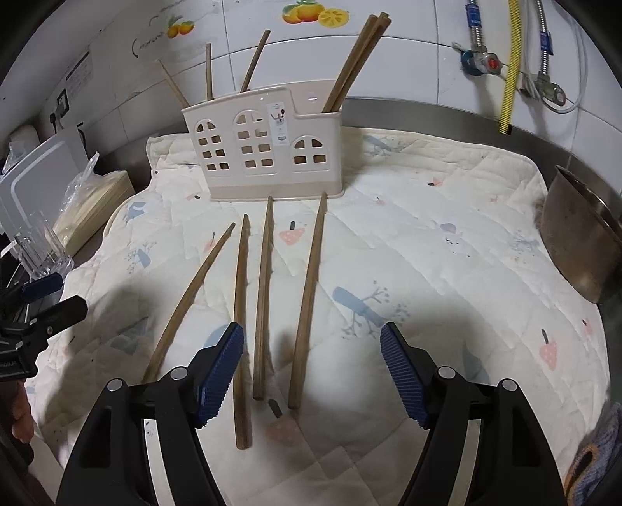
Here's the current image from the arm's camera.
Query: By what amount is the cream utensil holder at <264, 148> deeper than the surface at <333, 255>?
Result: 3.3cm
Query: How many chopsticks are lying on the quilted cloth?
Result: There are four chopsticks lying on the quilted cloth.
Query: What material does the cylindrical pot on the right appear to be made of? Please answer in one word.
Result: Metal
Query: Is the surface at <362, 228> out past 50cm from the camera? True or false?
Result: False
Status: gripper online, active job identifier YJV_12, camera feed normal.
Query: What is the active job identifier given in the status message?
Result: The active job identifier is YJV_12.
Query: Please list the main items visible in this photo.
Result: Chopsticks, utensil holder, quilted cloth, metal pot, hoses, gripper jaws
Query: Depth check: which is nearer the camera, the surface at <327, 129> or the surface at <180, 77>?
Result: The surface at <327, 129>
